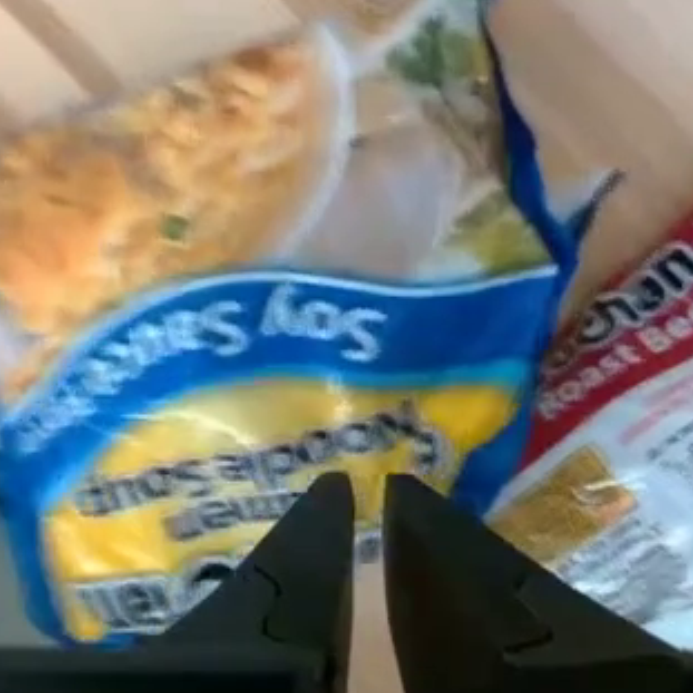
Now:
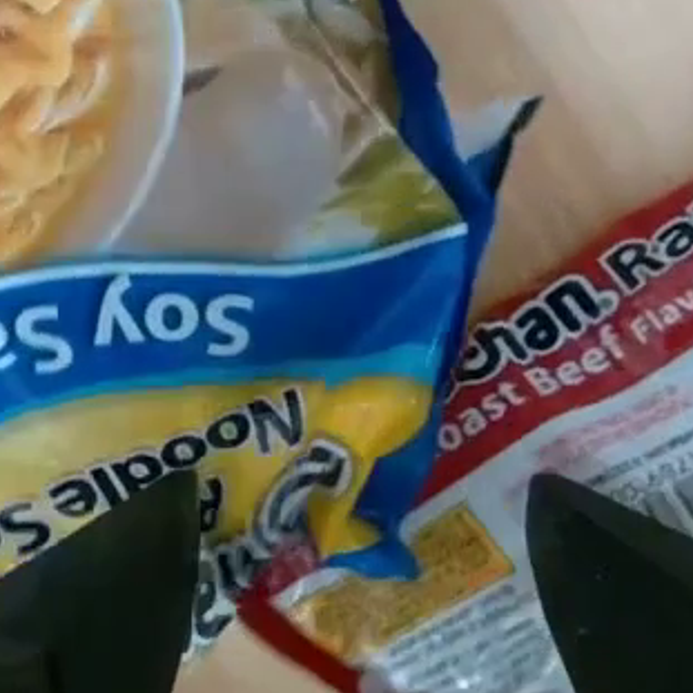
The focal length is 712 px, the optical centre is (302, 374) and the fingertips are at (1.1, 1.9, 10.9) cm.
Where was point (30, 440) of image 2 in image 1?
[209, 407]
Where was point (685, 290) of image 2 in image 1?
out of view
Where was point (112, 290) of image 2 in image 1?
[278, 293]
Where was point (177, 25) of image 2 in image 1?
[349, 105]
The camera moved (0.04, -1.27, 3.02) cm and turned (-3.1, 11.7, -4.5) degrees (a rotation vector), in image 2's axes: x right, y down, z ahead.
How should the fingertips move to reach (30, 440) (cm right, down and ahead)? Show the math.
In image 1: (209, 407)
Lens distortion: small
Without the rotation = (209, 407) rotated by (3.1, -11.7, 4.5) degrees = (54, 355)
Shift in y = 355 − 440 = -85 px
Pixels from centre = 355 − 374 = -19 px
Depth = (focal length × move down − pixels from centre × move ahead) ÷ shift = (712 × (-1.27) − (-19) × 3.02) ÷ (-85) = (-904.24 − (-57.38)) ÷ (-85) = -846.86 ÷ (-85) = 10.0 cm
Right of the camera = (x − centre x) × depth ÷ focal length = (30 − 302) × 10.0 ÷ 712 = -3.8 cm
Down from the camera = (y − centre y) × depth ÷ focal length = (440 − 374) × 10.0 ÷ 712 = 0.9 cm
From the fingertips = (right, down, depth) − fingertips = (-3.8, 0.9, 10.0) − (1.1, 1.9, 10.9) = (-4.9, -1.0, -0.9) cm
Is that point where the fingertips would close? maybe
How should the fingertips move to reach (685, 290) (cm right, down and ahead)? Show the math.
In image 1: out of view, so can't triangulate
Depth ≈ 11.0 cm
Right of the camera = (x − centre x) × depth ÷ focal length = (685 − 302) × 11.0 ÷ 712 = 5.9 cm
Down from the camera = (y − centre y) × depth ÷ focal length = (290 − 374) × 11.0 ÷ 712 = -1.3 cm
From the fingertips = (right, down, depth) − fingertips = (5.9, -1.3, 11.0) − (1.1, 1.9, 10.9) = (4.8, -3.2, 0.1) cm
Is that point where the fingertips would close? no
